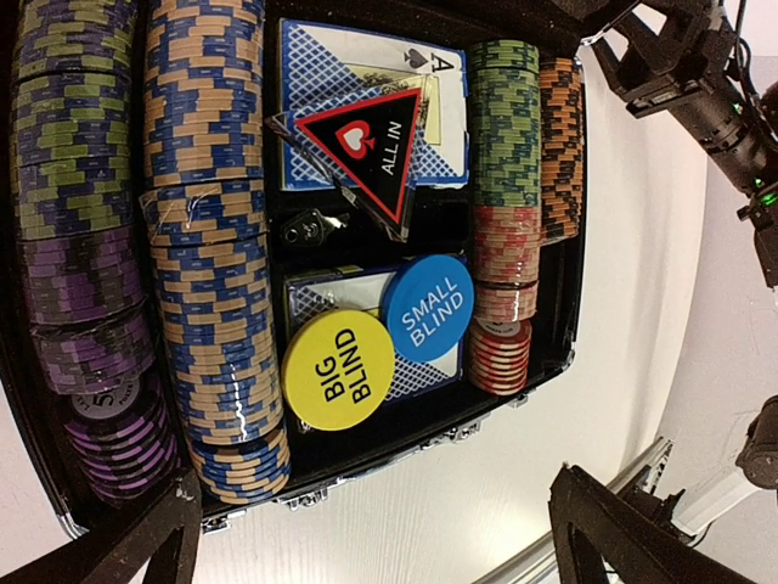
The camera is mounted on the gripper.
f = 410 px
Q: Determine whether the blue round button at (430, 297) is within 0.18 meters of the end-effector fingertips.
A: Yes
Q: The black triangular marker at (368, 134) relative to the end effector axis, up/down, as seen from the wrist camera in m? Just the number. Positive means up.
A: +0.075
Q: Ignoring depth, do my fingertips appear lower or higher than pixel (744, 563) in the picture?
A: Higher
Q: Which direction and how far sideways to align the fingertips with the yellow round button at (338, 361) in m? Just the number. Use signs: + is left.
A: +0.015
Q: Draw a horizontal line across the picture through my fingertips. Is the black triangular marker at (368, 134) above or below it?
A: Above
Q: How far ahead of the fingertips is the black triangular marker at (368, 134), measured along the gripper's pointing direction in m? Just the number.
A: 0.093
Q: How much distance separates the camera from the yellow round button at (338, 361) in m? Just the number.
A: 0.157
